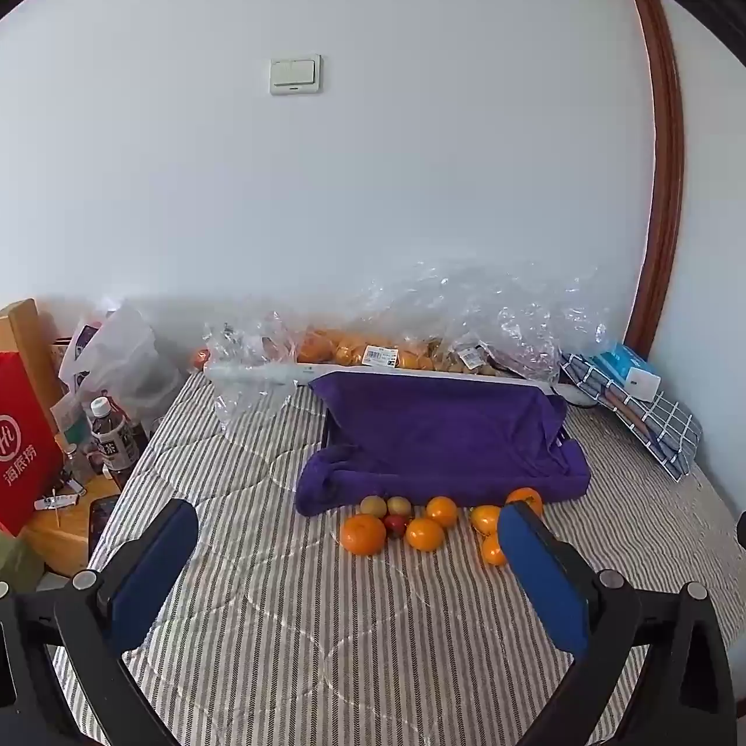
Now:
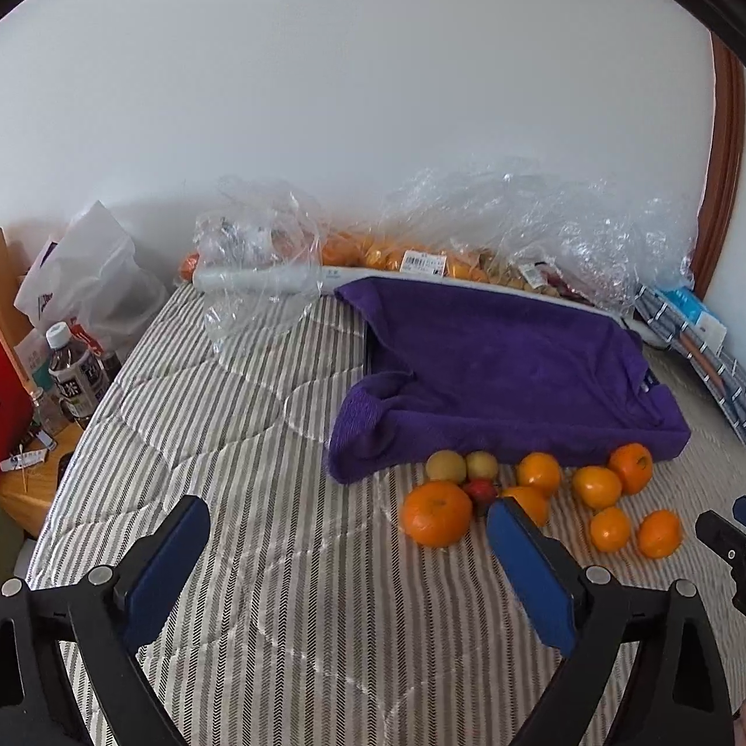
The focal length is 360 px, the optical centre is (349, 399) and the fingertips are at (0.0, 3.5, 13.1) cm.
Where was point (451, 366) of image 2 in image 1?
[389, 439]
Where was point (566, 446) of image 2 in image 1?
[465, 491]
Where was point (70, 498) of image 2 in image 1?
[117, 532]
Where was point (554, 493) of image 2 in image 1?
[455, 524]
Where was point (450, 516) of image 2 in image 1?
[368, 535]
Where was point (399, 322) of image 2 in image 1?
[353, 407]
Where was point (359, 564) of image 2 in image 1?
[313, 564]
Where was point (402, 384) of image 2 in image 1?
[350, 453]
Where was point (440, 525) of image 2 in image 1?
[360, 541]
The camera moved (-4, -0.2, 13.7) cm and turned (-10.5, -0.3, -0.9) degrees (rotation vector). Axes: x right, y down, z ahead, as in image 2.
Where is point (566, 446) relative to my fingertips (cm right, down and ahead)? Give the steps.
Same point in image 1: (465, 491)
Lens distortion: too large to triangulate
Depth ≈ 23.3 cm
Right of the camera ≈ 16.3 cm
Down from the camera ≈ 3.5 cm
From the fingertips = (right, down, depth) − fingertips = (16.3, 3.5, 23.3) − (0.0, 3.5, 13.1) = (16.3, 0.0, 10.2) cm
Between the fingers? no
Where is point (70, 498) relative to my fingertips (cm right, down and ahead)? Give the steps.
Same point in image 1: (117, 532)
Lens distortion: too large to triangulate
Depth ≈ 20.3 cm
Right of the camera ≈ -21.1 cm
Down from the camera ≈ 7.5 cm
From the fingertips = (right, down, depth) − fingertips = (-21.1, 7.5, 20.3) − (0.0, 3.5, 13.1) = (-21.1, 4.0, 7.2) cm
Between the fingers? no
